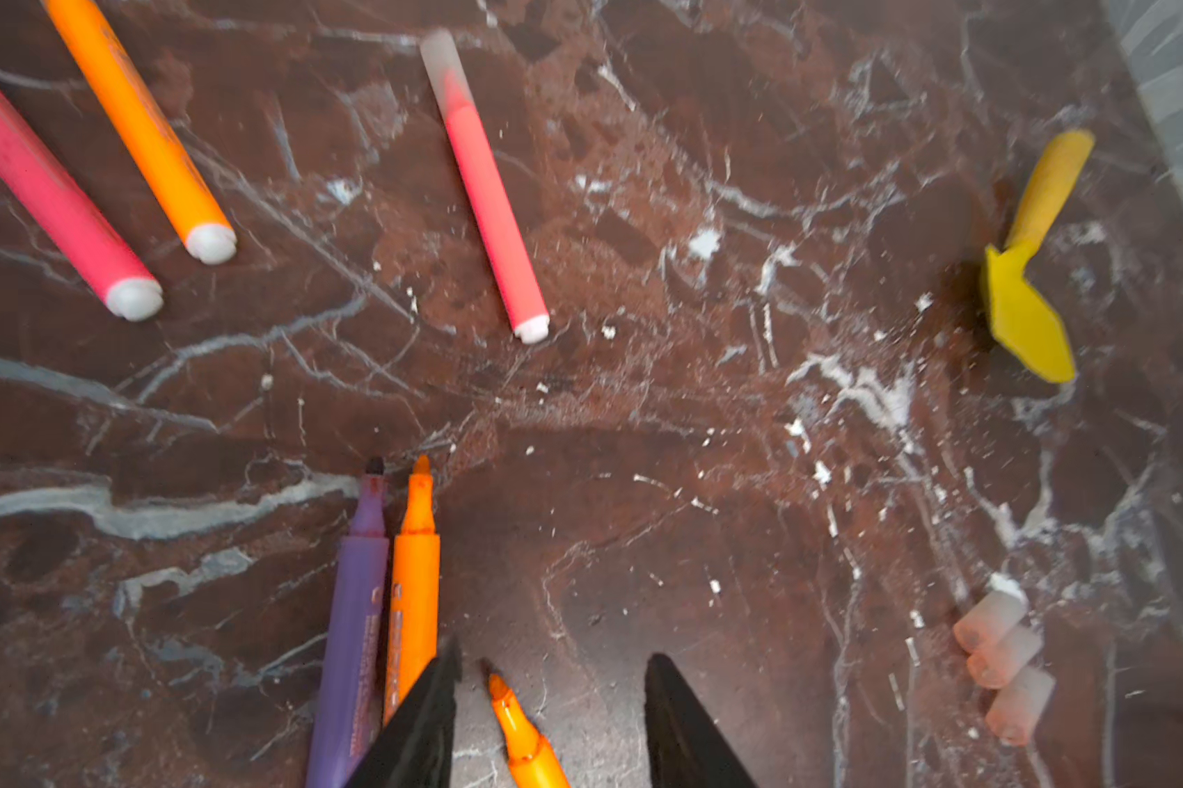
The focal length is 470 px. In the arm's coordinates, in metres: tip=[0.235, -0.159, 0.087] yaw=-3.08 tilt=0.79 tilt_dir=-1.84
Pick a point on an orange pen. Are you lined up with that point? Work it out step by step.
Orange pen: pixel (531, 750)
Going straight down, the gripper lands at: (474, 628)
Error right in the picture ≈ 0.019 m
Error up in the picture ≈ -0.036 m
Picture right, in the arm's axes = (cos(yaw), sin(yaw)) = (cos(-3.08), sin(-3.08)) = (-0.998, -0.062)
Picture up, in the arm's axes = (-sin(yaw), cos(yaw)) = (0.062, -0.998)
Move = error right × picture right + error up × picture up = 0.019 × (-0.998, -0.062) + (-0.036) × (0.062, -0.998) = (-0.021, 0.035) m
Goal = tip + move = (0.235, -0.159) + (-0.021, 0.035) = (0.214, -0.124) m
Distance to move = √((-0.021)² + 0.035²) = 0.041 m
Lined up (within 0.02 m)? 0.041 ≥ 0.02, so no
